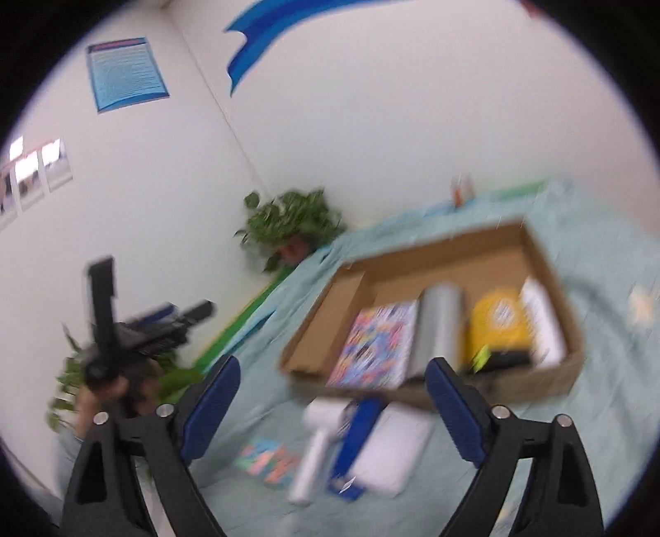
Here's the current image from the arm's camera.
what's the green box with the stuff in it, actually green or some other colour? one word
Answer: Brown
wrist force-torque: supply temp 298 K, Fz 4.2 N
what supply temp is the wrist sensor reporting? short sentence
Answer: The supply temp reads 298 K.
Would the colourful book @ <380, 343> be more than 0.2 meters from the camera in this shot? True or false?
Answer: True.
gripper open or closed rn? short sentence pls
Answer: The gripper is open.
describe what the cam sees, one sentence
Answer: A gripper's view of a cloth-covered surface with an open cardboard box of assorted items, a few loose objects in front of it, plants nearby and a person's hand holding a black device on the left.
